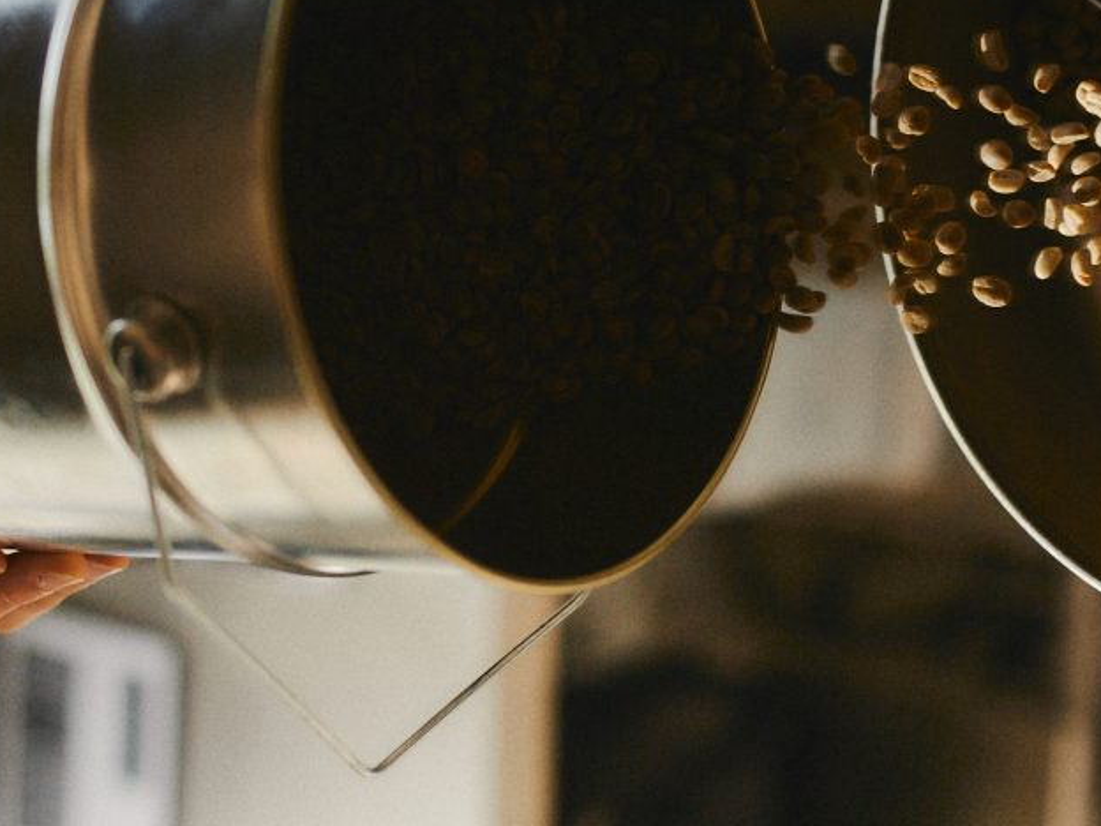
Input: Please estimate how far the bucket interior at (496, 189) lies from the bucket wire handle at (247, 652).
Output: About 159 mm.
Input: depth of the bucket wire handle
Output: About 548 mm.
